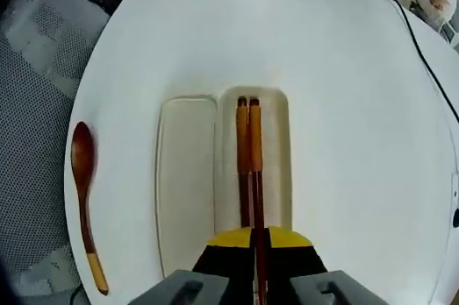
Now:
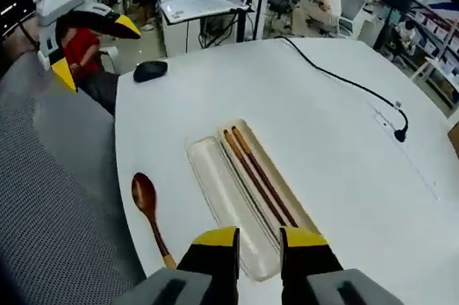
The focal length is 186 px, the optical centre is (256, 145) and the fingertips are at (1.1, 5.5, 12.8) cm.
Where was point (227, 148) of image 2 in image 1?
[229, 124]
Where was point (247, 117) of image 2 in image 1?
[289, 89]
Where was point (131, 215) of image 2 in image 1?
[68, 176]
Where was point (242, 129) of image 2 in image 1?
[272, 107]
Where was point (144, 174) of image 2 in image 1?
[88, 128]
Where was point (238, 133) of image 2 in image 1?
[256, 112]
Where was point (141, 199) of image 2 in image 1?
[76, 163]
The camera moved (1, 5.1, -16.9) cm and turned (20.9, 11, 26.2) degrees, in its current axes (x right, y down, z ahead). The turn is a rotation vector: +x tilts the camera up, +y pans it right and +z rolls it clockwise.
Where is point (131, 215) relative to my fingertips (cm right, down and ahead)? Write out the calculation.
In image 1: (68, 176)
Lens distortion: too large to triangulate
Estimated depth ≈ 22.0 cm
Right of the camera ≈ -18.9 cm
Down from the camera ≈ 10.6 cm
From the fingertips = (right, down, depth) − fingertips = (-18.9, 10.6, 22.0) − (1.1, 5.5, 12.8) = (-20.0, 5.1, 9.2) cm
Between the fingers? no
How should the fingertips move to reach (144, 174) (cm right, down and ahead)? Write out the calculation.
In image 1: (88, 128)
Lens distortion: too large to triangulate
Estimated depth ≈ 24.7 cm
Right of the camera ≈ -17.2 cm
Down from the camera ≈ 4.6 cm
From the fingertips = (right, down, depth) − fingertips = (-17.2, 4.6, 24.7) − (1.1, 5.5, 12.8) = (-18.3, -0.9, 11.9) cm
Between the fingers? no
